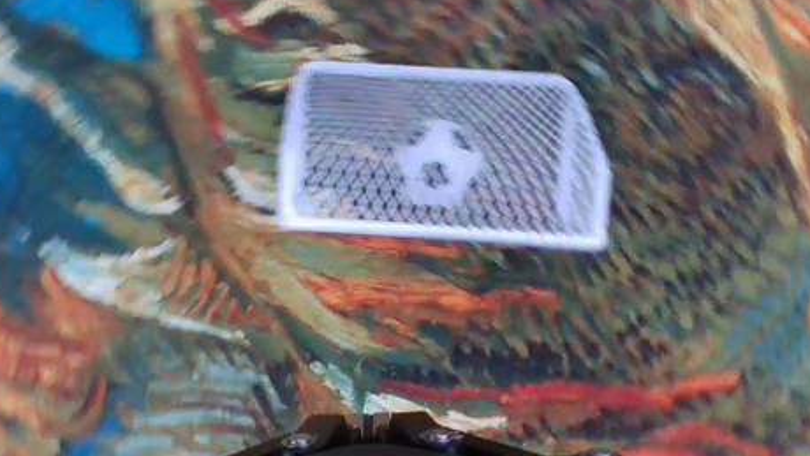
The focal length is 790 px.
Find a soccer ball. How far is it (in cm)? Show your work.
Pixel: (441, 161)
Endpoints: (409, 197), (466, 137)
Apparent size = √((466 − 409)² + (197 − 137)²) = 83 px
Actual size ≈ 3.4 cm
Depth = focal length × actual size ÷ apparent size = 790 × 3.4 ÷ 83 = 32.4 cm
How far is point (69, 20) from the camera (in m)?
0.319
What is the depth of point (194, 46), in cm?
31.9
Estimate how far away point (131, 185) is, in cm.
32.7
